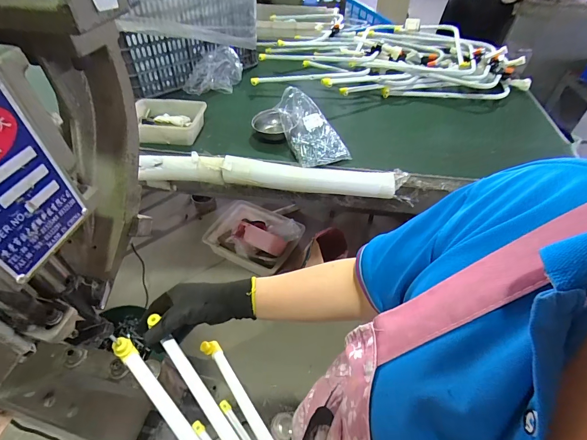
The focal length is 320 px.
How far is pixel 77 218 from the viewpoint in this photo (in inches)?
9.78

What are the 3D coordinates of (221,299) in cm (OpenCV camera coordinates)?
(-9.8, 10.9, 43.8)

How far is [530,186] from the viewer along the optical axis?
0.720 ft

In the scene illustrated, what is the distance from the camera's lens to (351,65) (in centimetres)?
135.6

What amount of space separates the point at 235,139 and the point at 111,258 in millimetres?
821

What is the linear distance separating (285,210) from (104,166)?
5.643ft

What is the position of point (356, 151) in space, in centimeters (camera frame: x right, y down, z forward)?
(20.3, -22.1, 102.8)

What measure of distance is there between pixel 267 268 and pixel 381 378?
1.470 metres

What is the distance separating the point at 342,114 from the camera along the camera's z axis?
1.221 meters

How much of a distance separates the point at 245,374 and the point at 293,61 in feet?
4.450

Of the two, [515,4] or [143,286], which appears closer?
[143,286]

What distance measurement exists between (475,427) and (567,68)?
8.830 ft

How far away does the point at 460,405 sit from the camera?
0.181 meters

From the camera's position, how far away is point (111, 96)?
0.269 meters

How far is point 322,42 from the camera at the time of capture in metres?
1.690

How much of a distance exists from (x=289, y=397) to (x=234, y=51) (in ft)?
4.725

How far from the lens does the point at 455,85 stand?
4.235 feet

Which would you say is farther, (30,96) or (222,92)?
(222,92)

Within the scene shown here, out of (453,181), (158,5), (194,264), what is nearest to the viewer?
(453,181)

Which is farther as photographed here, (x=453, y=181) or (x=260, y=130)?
(x=260, y=130)

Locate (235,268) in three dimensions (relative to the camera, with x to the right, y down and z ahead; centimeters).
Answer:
(-32.8, 27.7, 181.5)

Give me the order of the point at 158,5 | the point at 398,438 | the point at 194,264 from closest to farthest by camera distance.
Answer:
the point at 398,438
the point at 158,5
the point at 194,264

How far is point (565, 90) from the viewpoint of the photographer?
6.998 ft
